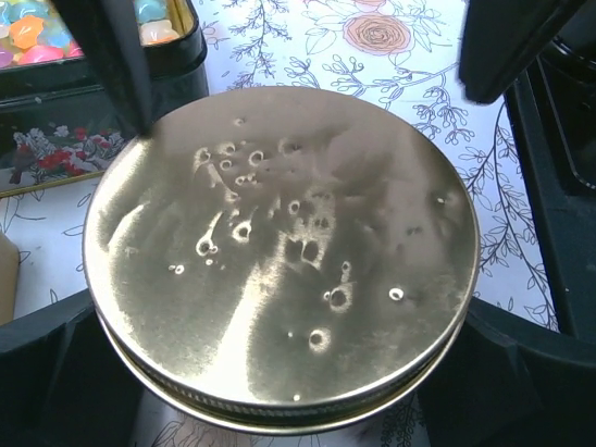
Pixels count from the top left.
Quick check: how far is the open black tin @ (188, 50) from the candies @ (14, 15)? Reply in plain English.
Going straight from the open black tin @ (188, 50) to the candies @ (14, 15) covers 138 mm.
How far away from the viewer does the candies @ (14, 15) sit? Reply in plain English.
The candies @ (14, 15) lie at roughly 211 mm from the camera.
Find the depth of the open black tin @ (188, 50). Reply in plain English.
From where the picture was taken, the open black tin @ (188, 50) is about 142 mm away.
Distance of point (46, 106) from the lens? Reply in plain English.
The camera depth at point (46, 106) is 137 mm.
